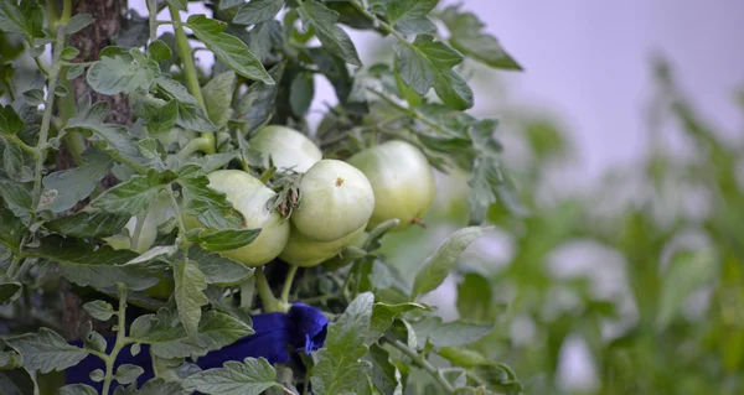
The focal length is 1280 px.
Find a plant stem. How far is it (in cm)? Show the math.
Location: (265, 291)
Opposite edges: (256, 268), (273, 311)
Span in pixels = √((273 - 256)² + (311 - 268)²) = 46 px
Actual span ≈ 3.3 cm
Distance from the camera = focal length × actual span / span in pixels = 1280 × 3.3 / 46 = 91.8 cm
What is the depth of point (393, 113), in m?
1.038
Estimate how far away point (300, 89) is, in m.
0.977
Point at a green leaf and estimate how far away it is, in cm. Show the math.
Location: (92, 263)
Opposite edges: (26, 250), (155, 282)
Span in pixels = √((155 - 26)² + (282 - 250)²) = 133 px
Actual span ≈ 8.4 cm
Distance from the camera = focal length × actual span / span in pixels = 1280 × 8.4 / 133 = 80.8 cm
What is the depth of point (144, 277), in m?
0.802
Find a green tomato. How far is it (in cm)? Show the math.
Location: (252, 214)
Opposite edges: (223, 170), (273, 258)
Span in pixels = √((273 - 223)² + (258 - 170)²) = 101 px
Actual span ≈ 6.5 cm
Distance from the camera = focal length × actual span / span in pixels = 1280 × 6.5 / 101 = 82.4 cm
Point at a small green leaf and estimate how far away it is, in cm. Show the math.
Location: (228, 48)
Opposite edges: (190, 16), (273, 83)
Span in pixels = √((273 - 190)² + (83 - 16)²) = 107 px
Actual span ≈ 6.8 cm
Distance from the camera = focal length × actual span / span in pixels = 1280 × 6.8 / 107 = 81.3 cm
